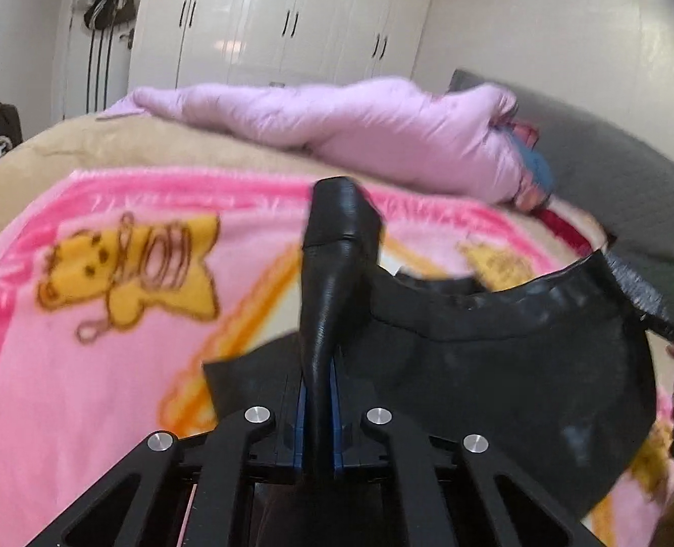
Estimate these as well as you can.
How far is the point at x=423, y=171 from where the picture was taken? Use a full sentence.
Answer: Measured from the camera, the point at x=423, y=171 is 0.762 meters away.
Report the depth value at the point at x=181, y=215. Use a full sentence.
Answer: The distance from the camera to the point at x=181, y=215 comes out to 0.352 meters.
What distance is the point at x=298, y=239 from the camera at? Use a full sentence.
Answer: Looking through the camera, the point at x=298, y=239 is about 0.399 meters away.
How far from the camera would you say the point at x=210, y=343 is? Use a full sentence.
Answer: From where the picture was taken, the point at x=210, y=343 is about 0.240 meters away.
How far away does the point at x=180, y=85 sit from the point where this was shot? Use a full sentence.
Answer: The camera sees the point at x=180, y=85 at a depth of 1.804 meters.
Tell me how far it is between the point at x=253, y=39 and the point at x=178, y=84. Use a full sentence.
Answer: distance from the point at x=253, y=39 to the point at x=178, y=84 is roughly 0.658 meters
